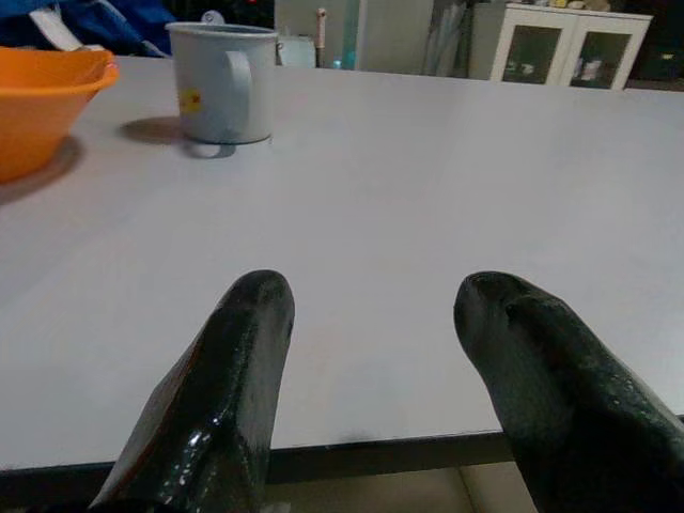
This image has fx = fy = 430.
> Is the point at x=229, y=232 out past 4.3 inches from the camera?
Yes
> What distance separates the point at x=461, y=305 from the camera? A rough figure will do. Reply in plain English.
That's 4 inches.
> Say the depth of the point at x=481, y=275. A rough figure will do. Reply in plain English.
Estimated at 4 inches.
